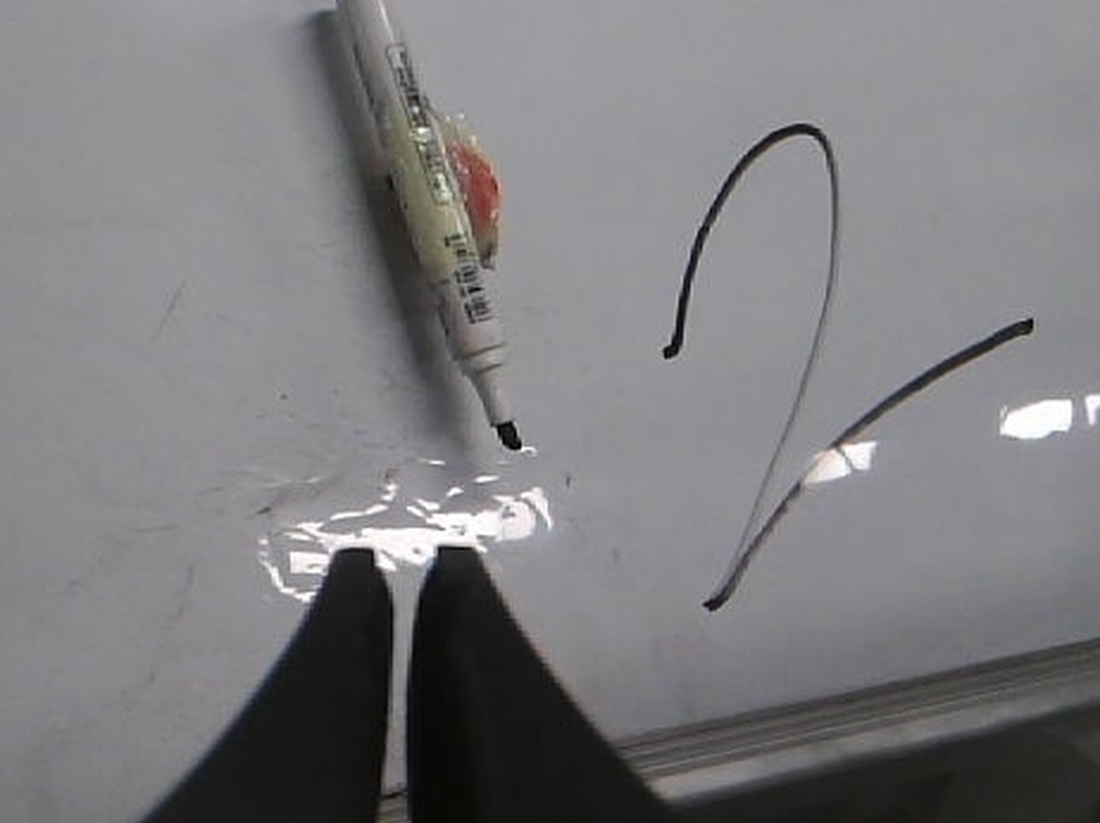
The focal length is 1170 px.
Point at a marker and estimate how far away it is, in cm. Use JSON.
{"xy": [410, 132], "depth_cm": 30.4}
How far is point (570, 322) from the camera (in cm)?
32.9
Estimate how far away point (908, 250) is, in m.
0.37
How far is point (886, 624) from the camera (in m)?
0.34
